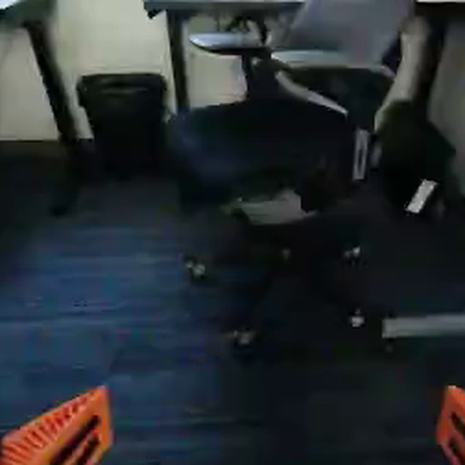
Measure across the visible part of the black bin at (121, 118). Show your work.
True size ≈ 43.8 cm
Opposite edges: (121, 74), (121, 176)
Size in the image = 176 - 74 = 102 px
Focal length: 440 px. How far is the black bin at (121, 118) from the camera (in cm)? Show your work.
Depth = focal length * true size / size in the image = 440 * 43.8 / 102 = 188.9 cm
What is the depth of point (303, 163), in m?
1.037
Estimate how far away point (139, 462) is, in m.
1.033
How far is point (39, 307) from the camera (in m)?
1.417
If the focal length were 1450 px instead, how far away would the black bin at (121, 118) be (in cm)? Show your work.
Depth = focal length * true size / size in the image = 1450 * 43.8 / 102 = 622.6 cm
